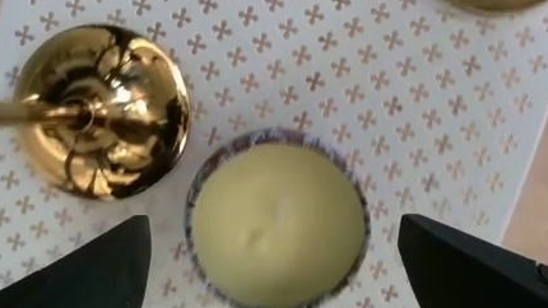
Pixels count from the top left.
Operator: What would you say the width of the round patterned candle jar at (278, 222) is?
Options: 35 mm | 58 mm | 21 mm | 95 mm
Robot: 58 mm
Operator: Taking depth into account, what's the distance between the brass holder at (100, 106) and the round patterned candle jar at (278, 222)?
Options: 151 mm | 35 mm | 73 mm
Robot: 73 mm
